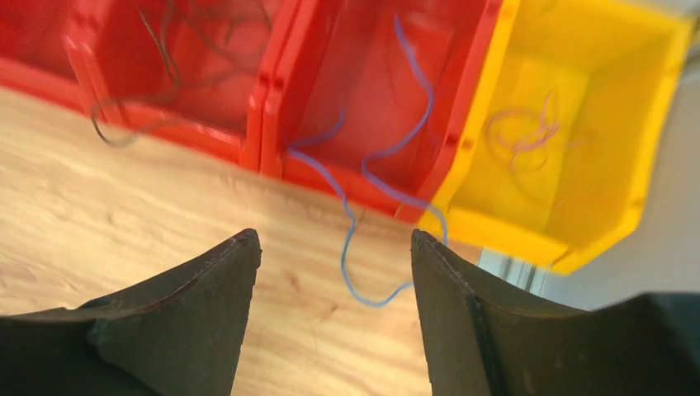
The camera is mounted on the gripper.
Prompt: find the forward offset of the red bin at [343, 73] from the fingertips along the approach axis
Response: around 189 mm

Prompt: How far should I advance the hand so its fingertips are level with the yellow bin at [541, 197]?
Response: around 107 mm

Prompt: how far sideways is the yellow bin at [541, 197] from the tool tip
Response: right by 169 mm

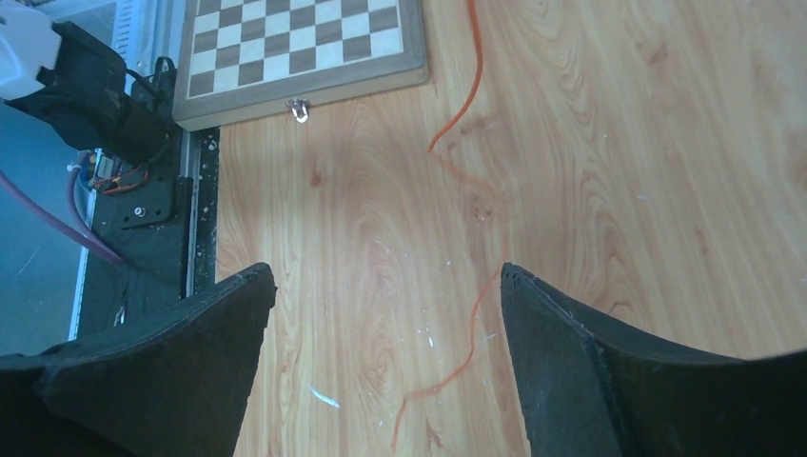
Prompt: find the forward offset of the purple hose at [88, 242] from the fingertips along the approach axis
Response: around 171 mm

Prompt: how far sideways is the purple hose at [88, 242] from the tool tip
Response: left by 316 mm

